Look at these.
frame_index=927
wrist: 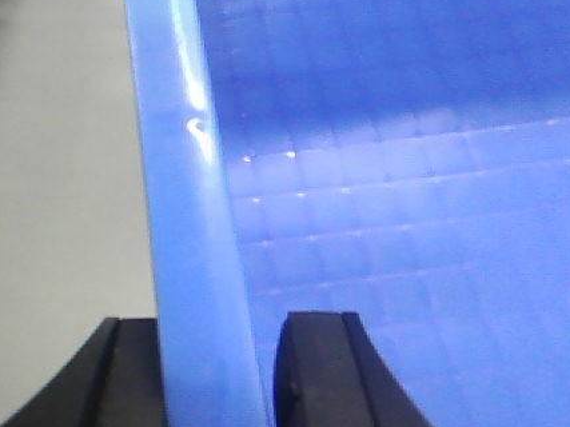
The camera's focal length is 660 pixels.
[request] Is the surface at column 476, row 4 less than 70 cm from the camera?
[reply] yep
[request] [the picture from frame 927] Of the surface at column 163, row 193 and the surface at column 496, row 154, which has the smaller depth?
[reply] the surface at column 163, row 193
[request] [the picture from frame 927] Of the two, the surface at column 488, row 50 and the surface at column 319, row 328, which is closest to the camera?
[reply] the surface at column 319, row 328
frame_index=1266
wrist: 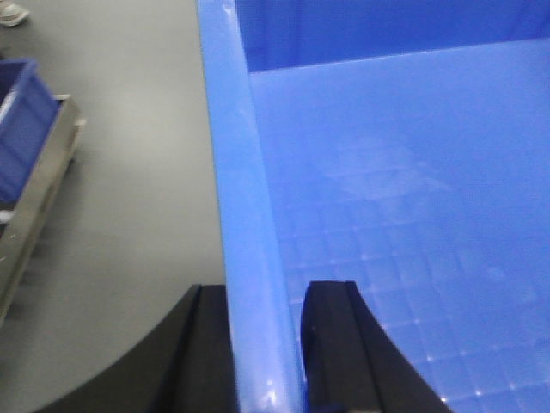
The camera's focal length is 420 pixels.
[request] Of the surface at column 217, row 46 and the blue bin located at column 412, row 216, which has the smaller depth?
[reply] the surface at column 217, row 46
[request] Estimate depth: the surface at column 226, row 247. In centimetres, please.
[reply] about 11.9 cm
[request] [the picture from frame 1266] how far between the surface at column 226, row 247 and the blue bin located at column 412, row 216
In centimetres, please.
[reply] about 20.0 cm
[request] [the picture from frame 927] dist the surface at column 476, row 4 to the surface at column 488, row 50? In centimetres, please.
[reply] about 6.3 cm
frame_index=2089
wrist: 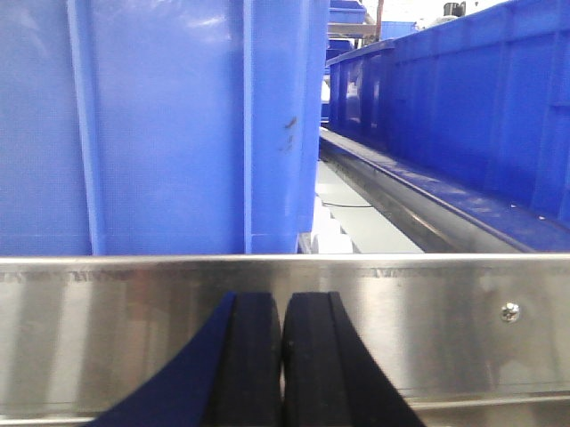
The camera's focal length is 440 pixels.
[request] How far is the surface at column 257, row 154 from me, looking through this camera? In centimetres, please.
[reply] about 20.6 cm
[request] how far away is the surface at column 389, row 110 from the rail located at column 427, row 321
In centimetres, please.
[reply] about 43.8 cm
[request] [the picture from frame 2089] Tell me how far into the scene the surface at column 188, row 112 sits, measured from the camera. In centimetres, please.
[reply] about 19.6 cm
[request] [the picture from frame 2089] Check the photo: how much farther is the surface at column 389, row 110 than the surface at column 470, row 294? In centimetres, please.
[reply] about 39.4 cm
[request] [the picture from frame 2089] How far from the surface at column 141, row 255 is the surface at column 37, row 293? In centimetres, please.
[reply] about 4.7 cm
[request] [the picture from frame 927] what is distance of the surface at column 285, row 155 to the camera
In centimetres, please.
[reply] about 32.3 cm
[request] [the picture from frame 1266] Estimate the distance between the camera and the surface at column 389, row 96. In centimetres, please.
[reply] about 33.7 cm
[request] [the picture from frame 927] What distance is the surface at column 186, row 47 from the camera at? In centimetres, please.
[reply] about 11.3 cm
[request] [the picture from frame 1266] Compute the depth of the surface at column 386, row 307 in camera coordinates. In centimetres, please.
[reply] about 26.5 cm
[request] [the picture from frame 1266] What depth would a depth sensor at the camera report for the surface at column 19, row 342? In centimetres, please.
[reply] about 105.0 cm
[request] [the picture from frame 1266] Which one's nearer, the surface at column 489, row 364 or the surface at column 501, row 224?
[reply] the surface at column 489, row 364
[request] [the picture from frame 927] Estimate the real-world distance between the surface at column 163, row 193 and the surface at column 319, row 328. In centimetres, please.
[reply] about 3.2 cm
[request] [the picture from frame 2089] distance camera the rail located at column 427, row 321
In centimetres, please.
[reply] about 20.7 cm
